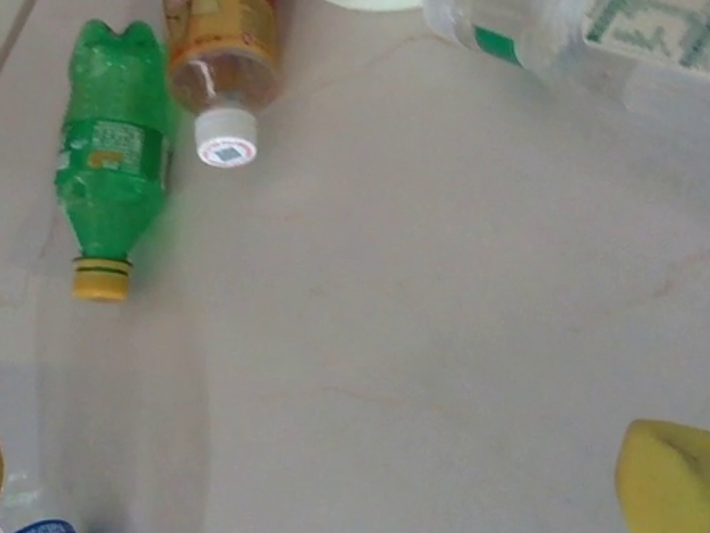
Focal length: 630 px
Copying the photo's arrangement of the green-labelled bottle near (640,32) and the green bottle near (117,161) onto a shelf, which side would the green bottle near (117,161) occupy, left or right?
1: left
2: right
1
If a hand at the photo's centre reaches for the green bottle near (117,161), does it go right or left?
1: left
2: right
1
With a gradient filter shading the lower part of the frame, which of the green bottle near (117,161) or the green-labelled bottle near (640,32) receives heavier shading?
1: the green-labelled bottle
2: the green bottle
2
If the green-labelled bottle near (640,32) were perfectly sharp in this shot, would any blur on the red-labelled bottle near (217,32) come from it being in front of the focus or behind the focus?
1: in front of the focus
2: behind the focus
2
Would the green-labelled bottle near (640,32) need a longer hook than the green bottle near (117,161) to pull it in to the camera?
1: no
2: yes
1
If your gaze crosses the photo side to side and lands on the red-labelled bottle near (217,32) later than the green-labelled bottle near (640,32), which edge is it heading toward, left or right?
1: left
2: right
1
